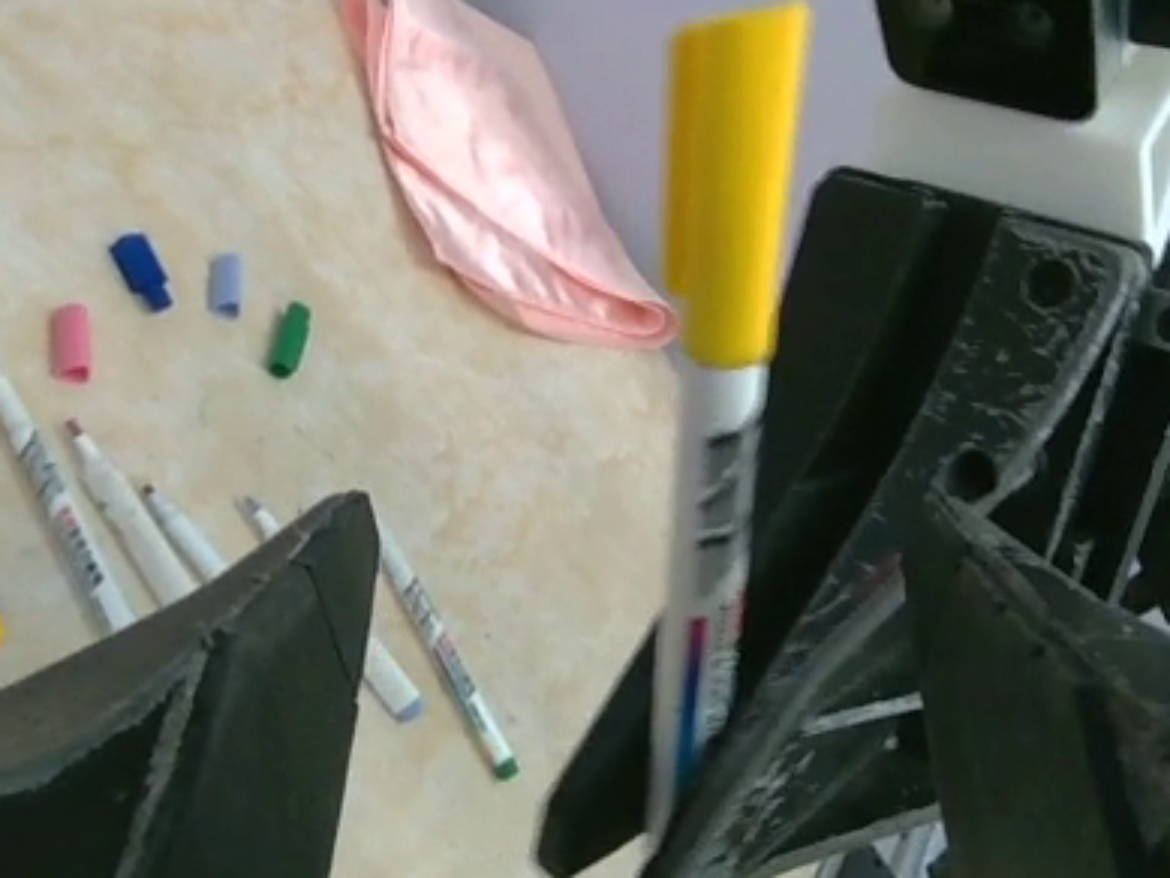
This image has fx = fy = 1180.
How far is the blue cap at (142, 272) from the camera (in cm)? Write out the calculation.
True size ≈ 3.5 cm
Edge pixels: (124, 234), (161, 310)
Apparent size = √((161 − 124)² + (310 − 234)²) = 85 px
Distance from the camera = focal length × true size / apparent size = 1180 × 3.5 / 85 = 48.6 cm
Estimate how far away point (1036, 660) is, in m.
0.097
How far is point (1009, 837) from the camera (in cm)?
10.6
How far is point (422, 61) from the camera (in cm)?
78.8
